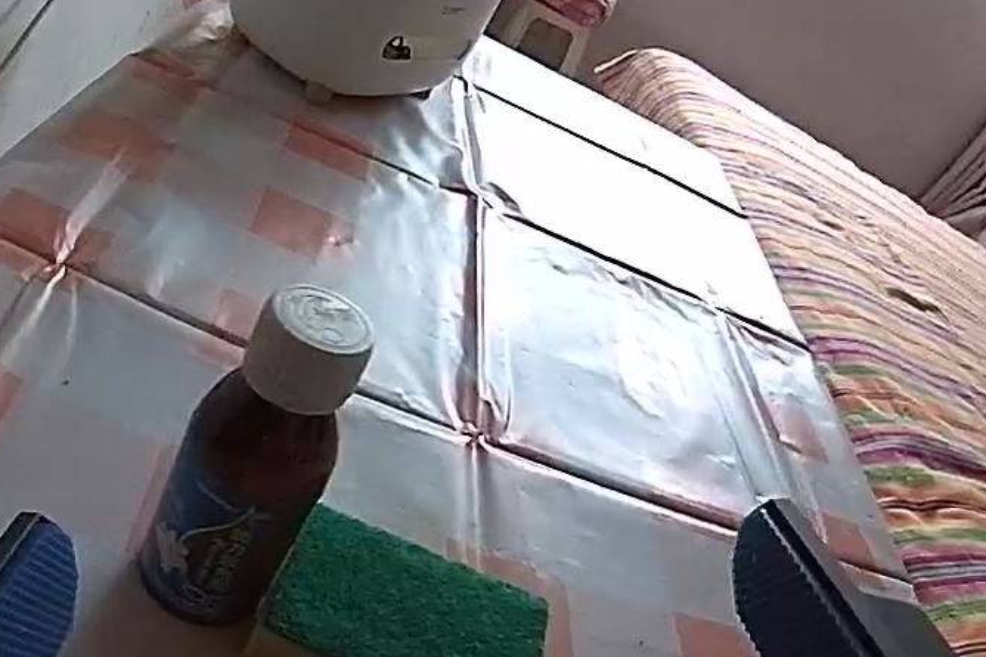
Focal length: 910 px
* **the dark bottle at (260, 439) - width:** 41 mm
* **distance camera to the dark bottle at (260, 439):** 233 mm
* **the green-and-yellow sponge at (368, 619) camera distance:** 263 mm
